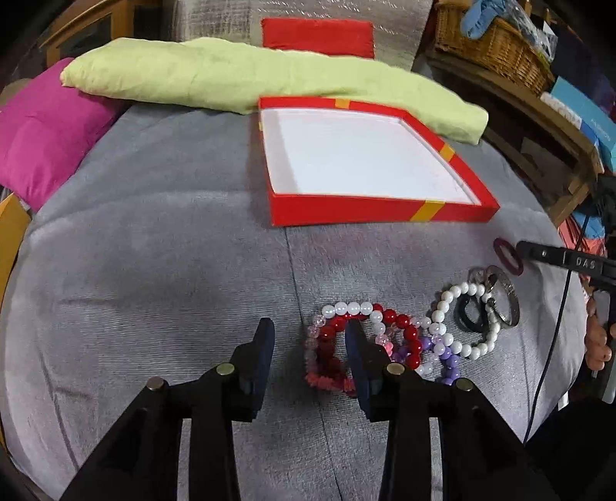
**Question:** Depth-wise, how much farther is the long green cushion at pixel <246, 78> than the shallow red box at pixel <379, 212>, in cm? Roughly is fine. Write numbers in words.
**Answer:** eight centimetres

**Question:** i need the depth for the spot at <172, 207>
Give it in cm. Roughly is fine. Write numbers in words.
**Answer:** eighteen centimetres

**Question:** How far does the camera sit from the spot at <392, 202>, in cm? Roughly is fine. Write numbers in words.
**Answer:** eighteen centimetres

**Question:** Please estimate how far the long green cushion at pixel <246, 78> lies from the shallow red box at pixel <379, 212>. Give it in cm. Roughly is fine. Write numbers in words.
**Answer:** twenty-nine centimetres

